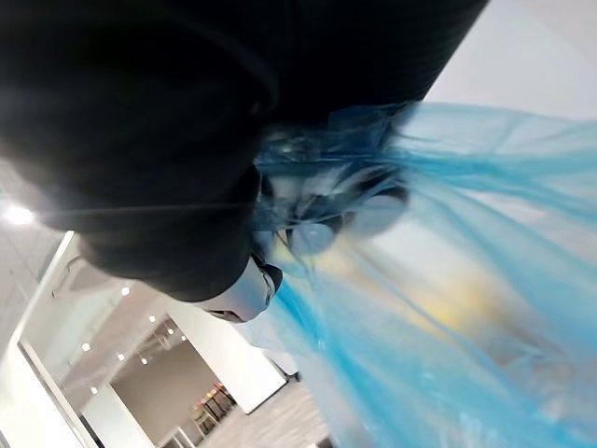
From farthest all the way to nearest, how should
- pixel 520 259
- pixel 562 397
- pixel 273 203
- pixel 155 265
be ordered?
pixel 520 259, pixel 562 397, pixel 273 203, pixel 155 265

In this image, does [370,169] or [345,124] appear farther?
[370,169]

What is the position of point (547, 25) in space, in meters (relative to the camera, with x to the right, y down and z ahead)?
(0.150, -0.123, 0.159)

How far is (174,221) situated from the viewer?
0.05m

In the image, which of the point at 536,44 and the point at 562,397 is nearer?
the point at 562,397

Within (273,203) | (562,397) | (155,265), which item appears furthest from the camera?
(562,397)

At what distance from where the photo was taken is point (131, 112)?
35 mm

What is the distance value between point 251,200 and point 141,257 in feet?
0.09

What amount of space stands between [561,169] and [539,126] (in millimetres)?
33

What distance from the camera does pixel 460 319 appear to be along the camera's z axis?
14.6cm

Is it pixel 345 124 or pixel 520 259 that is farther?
pixel 520 259

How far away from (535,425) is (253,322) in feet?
0.47

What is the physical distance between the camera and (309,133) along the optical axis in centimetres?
7.4

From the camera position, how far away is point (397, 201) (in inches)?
5.32

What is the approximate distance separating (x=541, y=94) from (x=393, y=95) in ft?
0.51

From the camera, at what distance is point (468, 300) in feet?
0.43

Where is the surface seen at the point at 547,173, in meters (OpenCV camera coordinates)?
(0.141, -0.034, 0.154)

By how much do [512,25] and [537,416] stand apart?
208 mm

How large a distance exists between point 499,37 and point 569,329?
0.17 metres

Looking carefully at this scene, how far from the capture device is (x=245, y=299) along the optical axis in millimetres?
92

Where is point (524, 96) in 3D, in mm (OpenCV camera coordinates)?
(137, -81, 163)

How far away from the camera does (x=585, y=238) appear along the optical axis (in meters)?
0.15

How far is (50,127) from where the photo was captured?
3.5 centimetres
